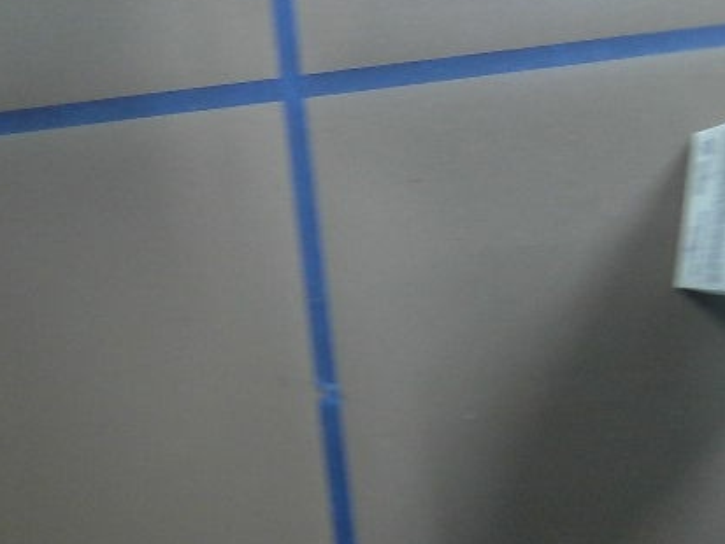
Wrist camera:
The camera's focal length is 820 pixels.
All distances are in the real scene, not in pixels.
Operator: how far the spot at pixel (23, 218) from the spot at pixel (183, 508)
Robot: 142 millimeters
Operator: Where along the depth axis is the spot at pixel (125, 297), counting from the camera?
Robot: 345 millimeters
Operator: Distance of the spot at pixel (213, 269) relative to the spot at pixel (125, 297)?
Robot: 39 millimeters
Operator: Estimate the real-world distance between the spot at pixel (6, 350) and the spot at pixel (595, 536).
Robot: 277 millimeters
